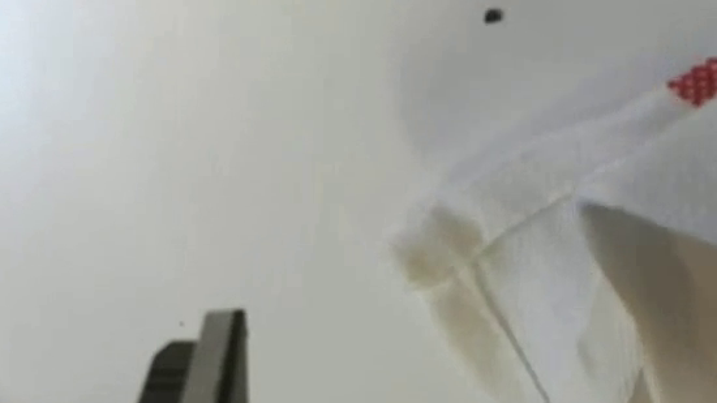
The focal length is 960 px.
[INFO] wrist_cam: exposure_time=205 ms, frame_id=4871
Query: Between point (222, 180) and the towel at (531, 286), what's the distance?
Result: 7.5 cm
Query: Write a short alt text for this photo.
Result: White cloth on a pale surface
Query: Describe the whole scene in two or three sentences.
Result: A white cloth with a stitched hem and a bit of red at its edge lies folded on the right side of a plain, pale surface. Part of a dark and gray gripper shows at the bottom left, and there is a small black spot near the top. The picture is somewhat blurry.
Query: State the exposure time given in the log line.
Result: 205 ms
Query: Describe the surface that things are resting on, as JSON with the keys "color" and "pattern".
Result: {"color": "off-white", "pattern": "plain"}
Query: how far apart point (670, 299) and point (120, 123)
Result: 13.0 cm
Query: Is the camera more than 35 cm away from the towel at (531, 286)? True or false?
Result: false
Query: How far away from the viewer does point (670, 299) sit?
Result: 16.0 cm
